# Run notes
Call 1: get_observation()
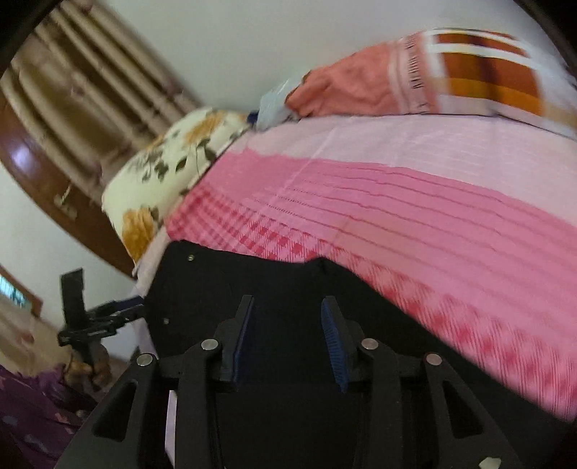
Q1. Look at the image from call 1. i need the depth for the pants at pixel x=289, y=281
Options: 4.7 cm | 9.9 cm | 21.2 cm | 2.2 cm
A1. 21.2 cm

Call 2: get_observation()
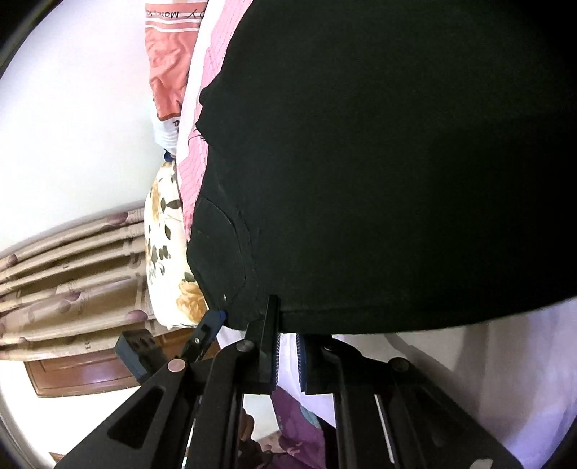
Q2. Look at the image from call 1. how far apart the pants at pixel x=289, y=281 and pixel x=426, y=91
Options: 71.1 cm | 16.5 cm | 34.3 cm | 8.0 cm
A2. 34.3 cm

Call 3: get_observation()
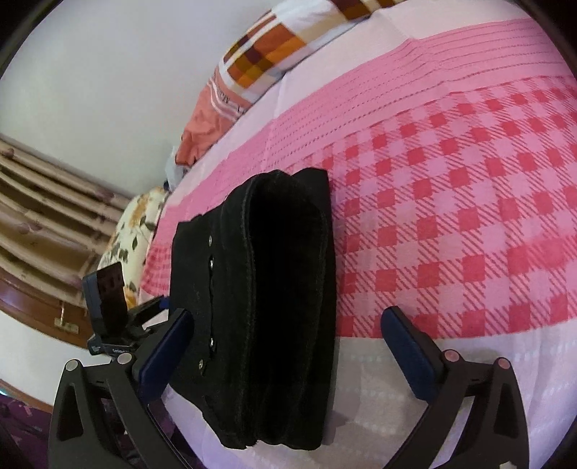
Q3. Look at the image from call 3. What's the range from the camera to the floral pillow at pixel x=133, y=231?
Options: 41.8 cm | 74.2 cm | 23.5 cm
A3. 74.2 cm

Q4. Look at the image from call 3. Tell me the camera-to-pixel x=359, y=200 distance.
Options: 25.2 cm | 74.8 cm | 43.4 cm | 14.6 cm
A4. 14.6 cm

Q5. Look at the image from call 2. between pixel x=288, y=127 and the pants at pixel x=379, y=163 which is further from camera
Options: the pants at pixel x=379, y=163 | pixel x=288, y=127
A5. pixel x=288, y=127

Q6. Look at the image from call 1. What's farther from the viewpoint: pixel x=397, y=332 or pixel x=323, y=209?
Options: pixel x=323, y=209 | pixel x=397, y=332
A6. pixel x=323, y=209

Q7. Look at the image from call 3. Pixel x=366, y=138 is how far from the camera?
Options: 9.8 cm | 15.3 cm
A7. 15.3 cm

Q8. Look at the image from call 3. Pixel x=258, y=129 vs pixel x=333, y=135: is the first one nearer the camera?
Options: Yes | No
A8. No

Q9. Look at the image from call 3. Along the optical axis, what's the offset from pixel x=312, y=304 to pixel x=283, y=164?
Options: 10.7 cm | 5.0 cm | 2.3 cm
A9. 10.7 cm

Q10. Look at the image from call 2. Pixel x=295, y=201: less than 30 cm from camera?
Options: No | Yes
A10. Yes

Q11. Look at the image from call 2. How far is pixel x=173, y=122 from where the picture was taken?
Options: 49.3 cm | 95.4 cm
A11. 49.3 cm

